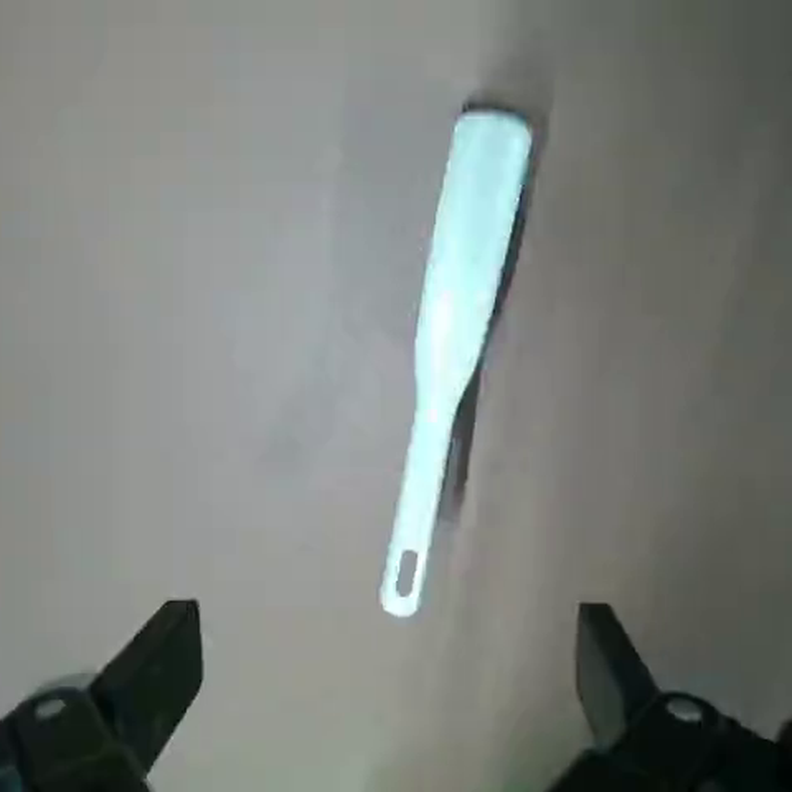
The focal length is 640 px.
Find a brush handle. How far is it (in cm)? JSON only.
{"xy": [433, 424], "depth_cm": 36.8}
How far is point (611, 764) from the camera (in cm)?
7.9
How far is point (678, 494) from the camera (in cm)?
41.7
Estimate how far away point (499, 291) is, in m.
0.379
